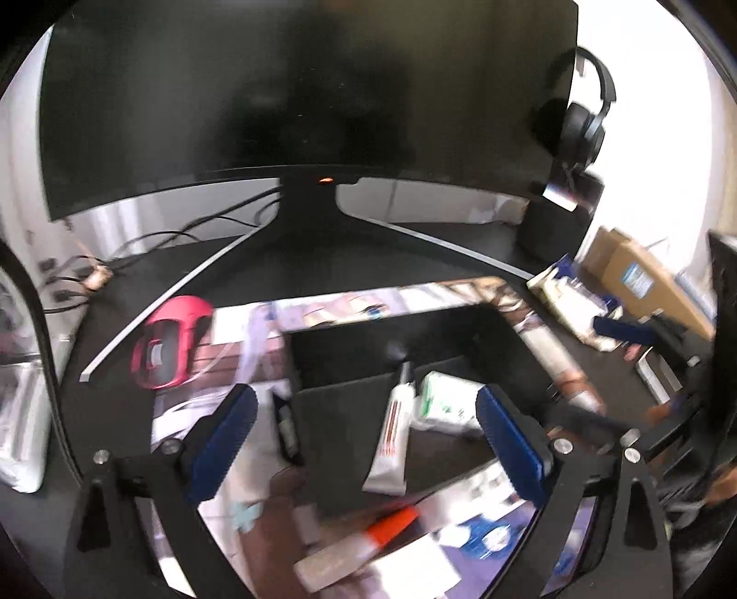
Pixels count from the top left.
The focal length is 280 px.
**Question:** Report the depth value at the orange cap near 393,525. Use centimeters. Tell me briefly.
**Answer:** Estimated at 13.6cm.

**Question:** How far is the red mouse near 168,343 from where the picture was taken in centimeters? Tell me briefly.
**Answer:** About 19.9cm from the camera.

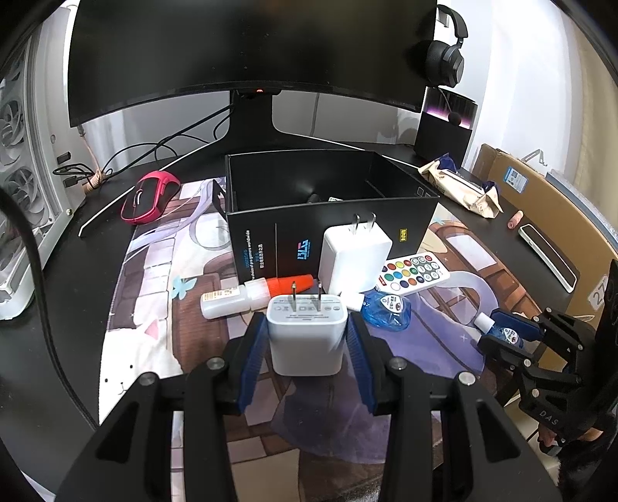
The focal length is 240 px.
**Question:** Report the depth value at the larger white charger near 355,259. Use centimeters. Tell me briefly.
**Answer:** Estimated at 16.0cm.

**Question:** How far is the pink mouse near 149,197 from where the picture was taken in centimeters? Tell me briefly.
**Answer:** About 23.5cm from the camera.

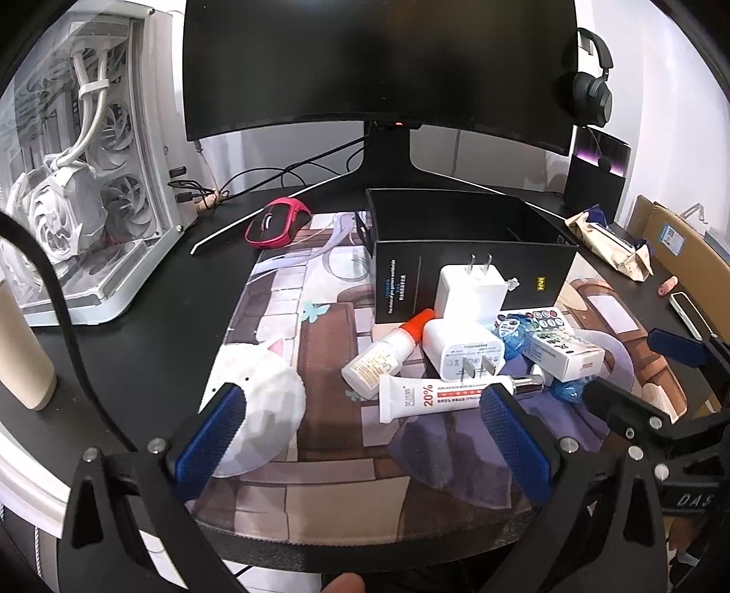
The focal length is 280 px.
**Question:** Report the depth value at the black table near 137,329. Use centimeters. Tell me briefly.
**Answer:** Estimated at 22.1cm.

**Question:** How far is the spot at 401,171 from where the picture was taken in centimeters? Tell me briefly.
**Answer:** About 50.2cm from the camera.

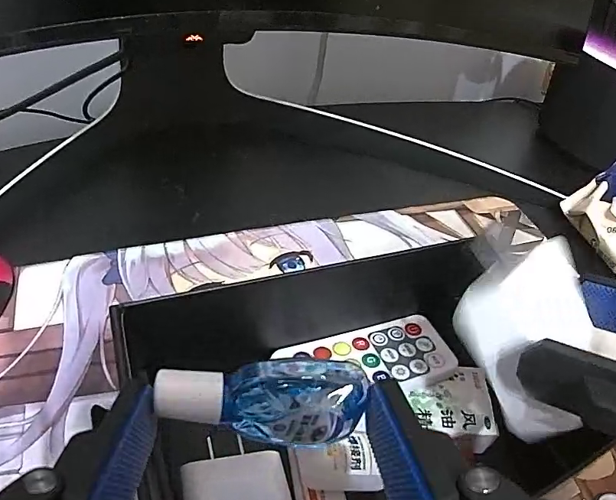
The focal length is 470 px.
**Question:** Report the depth value at the blue bottle near 296,400. Use centimeters. Tell me briefly.
**Answer:** Estimated at 11.5cm.

**Question:** How far is the white charger near 518,326 from where the picture was taken in centimeters? Tell me briefly.
**Answer:** About 12.7cm from the camera.

